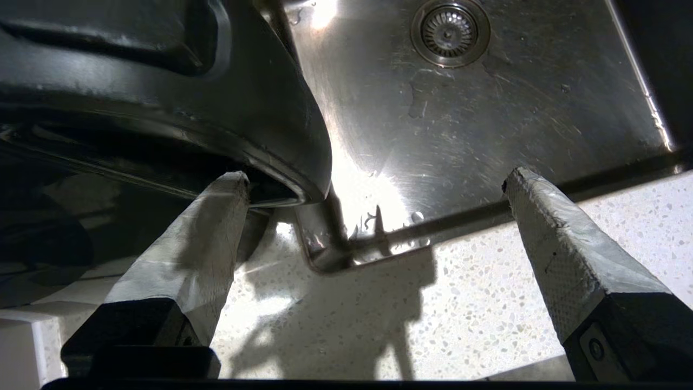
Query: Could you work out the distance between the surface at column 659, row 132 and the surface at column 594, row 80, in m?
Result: ~0.111 metres
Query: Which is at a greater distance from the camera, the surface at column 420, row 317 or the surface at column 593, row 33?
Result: the surface at column 593, row 33
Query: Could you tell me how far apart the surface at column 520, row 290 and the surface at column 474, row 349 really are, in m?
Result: ~0.056 metres
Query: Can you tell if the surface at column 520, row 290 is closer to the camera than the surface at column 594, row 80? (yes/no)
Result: yes
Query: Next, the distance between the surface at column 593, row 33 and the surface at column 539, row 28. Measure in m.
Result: ~0.076 metres
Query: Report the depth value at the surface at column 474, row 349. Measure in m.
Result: ~0.256 metres
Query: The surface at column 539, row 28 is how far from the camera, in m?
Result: ~0.512 metres
